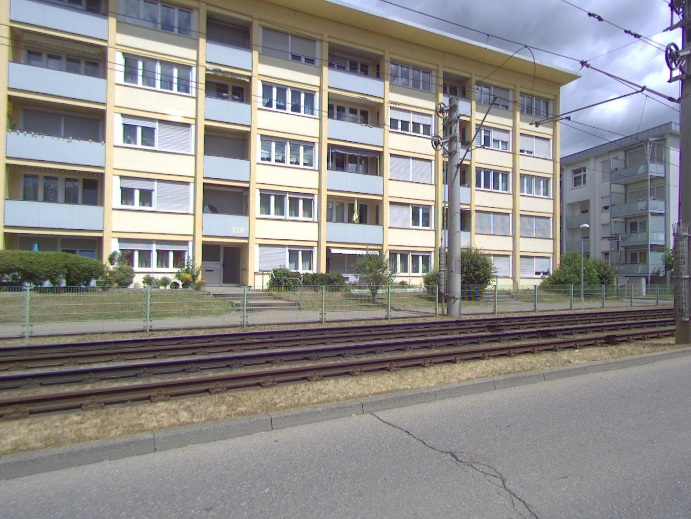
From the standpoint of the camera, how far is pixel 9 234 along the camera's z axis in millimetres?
18217

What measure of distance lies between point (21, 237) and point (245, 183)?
9662 millimetres

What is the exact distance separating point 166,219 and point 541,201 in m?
24.1

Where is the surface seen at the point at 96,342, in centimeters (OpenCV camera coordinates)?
(-533, 171, 940)

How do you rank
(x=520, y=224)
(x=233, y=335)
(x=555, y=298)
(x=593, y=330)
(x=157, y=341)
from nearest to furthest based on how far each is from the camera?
(x=157, y=341) < (x=233, y=335) < (x=593, y=330) < (x=555, y=298) < (x=520, y=224)

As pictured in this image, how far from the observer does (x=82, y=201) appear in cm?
1838

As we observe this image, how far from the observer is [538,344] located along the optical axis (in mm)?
9750

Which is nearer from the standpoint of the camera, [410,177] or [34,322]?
[34,322]

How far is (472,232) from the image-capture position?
91.0 feet

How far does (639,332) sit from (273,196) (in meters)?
16.6

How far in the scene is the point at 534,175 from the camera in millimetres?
31047

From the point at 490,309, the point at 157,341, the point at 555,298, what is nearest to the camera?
the point at 157,341

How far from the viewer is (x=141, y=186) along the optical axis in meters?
19.9

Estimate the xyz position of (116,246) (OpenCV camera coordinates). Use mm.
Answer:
(-10025, -567, 19239)

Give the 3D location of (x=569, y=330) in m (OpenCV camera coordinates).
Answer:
(6.36, 1.92, 12.66)

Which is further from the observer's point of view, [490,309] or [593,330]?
[490,309]

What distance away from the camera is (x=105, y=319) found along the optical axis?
12.4m

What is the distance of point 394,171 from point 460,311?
11.3 meters

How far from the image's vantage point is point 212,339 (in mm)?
10426

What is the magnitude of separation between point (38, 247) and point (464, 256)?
17.8m

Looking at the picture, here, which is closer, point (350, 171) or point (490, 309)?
point (490, 309)

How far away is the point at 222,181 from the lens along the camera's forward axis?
21.9m

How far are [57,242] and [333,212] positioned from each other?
13.2 metres
